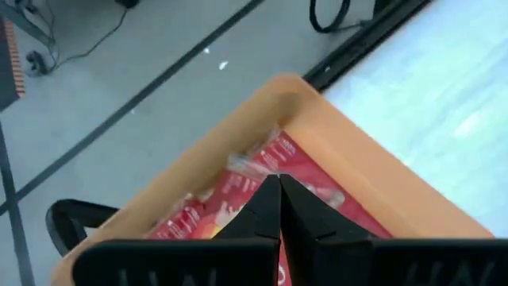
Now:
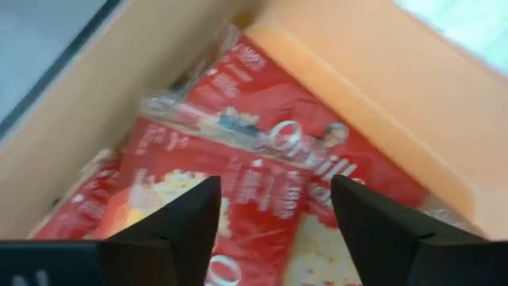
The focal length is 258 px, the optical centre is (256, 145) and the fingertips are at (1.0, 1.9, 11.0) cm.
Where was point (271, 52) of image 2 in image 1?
[299, 145]
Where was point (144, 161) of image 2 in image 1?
[227, 197]
